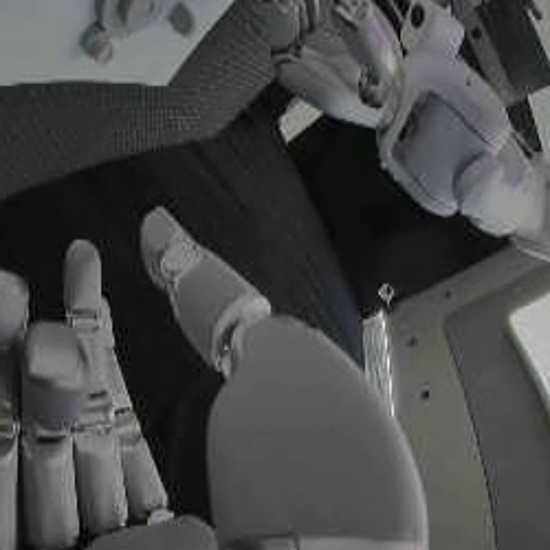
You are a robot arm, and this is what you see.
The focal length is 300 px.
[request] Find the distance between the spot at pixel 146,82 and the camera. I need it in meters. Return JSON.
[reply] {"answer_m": 0.292}
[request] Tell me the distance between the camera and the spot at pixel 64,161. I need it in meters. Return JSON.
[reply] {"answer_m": 0.273}
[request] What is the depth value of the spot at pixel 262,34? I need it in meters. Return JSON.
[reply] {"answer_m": 0.422}
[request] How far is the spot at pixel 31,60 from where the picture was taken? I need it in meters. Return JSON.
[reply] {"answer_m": 0.136}
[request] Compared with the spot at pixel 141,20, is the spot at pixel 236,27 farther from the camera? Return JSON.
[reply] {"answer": true}
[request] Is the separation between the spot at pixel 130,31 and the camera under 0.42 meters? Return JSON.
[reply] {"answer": true}
